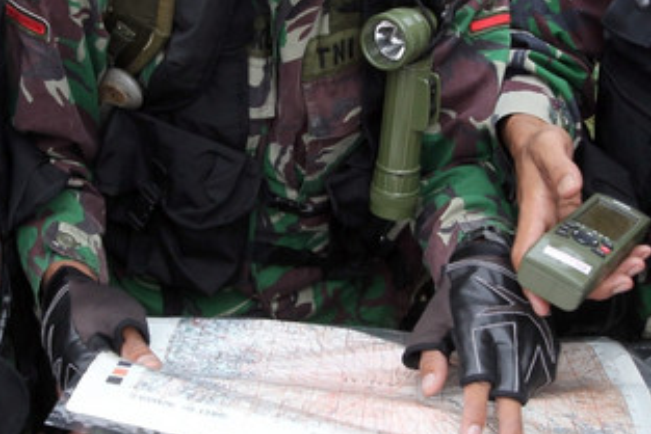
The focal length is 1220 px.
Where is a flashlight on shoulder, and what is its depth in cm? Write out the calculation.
Pixel: (402, 106)
Opposite edges: (398, 221), (404, 7)
Size in pixels = sqrt((404 - 398)^2 + (221 - 7)^2) = 214 px
Real size ≈ 19.7 cm
Depth = focal length * real size / size in pixels = 1220 * 19.7 / 214 = 112.3 cm
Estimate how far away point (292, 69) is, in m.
1.11
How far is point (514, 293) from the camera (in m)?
1.02
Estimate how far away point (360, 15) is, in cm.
112.4
